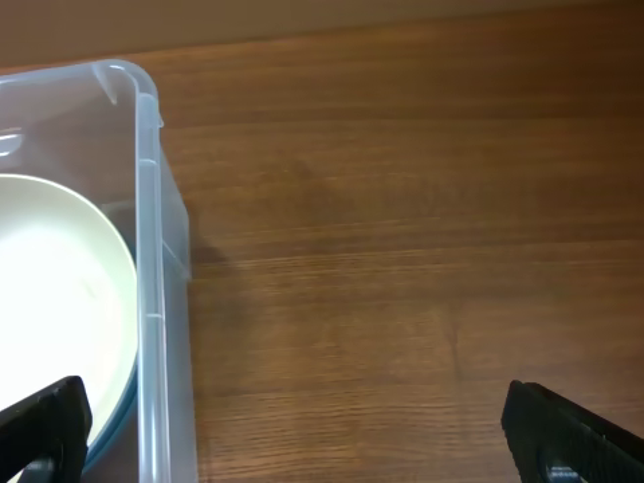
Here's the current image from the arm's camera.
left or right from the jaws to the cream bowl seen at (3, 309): left
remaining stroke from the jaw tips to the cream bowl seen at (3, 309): 0.171 m
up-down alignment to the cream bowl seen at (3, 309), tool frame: 0.092 m down
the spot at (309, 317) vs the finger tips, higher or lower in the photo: higher
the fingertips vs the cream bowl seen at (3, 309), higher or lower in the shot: lower
